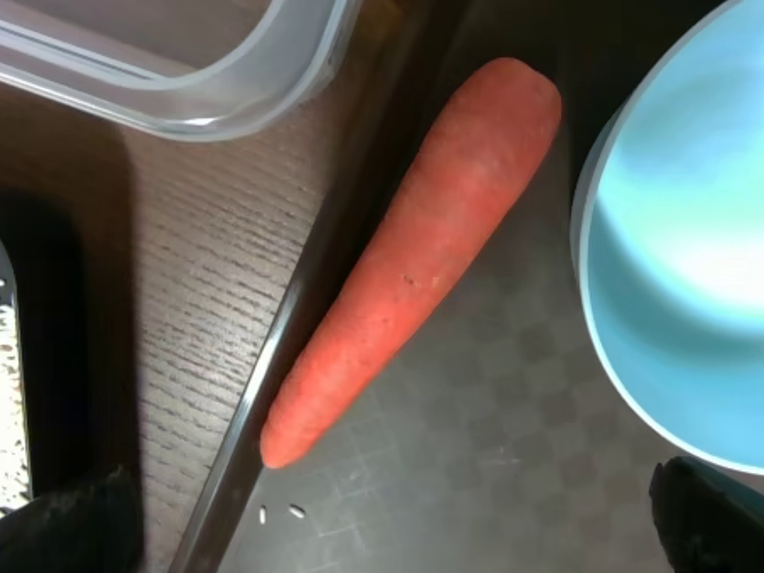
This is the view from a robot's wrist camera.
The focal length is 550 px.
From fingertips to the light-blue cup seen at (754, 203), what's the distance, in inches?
It measures 5.7 inches.

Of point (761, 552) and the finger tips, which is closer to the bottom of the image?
Point (761, 552) is closer to the bottom edge than the finger tips.

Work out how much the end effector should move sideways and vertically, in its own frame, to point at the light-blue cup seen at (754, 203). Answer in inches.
It's 4.3 inches right and 1.0 inches up in the gripper's frame.

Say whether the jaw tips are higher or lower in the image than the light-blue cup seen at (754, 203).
The jaw tips are lower in the image.

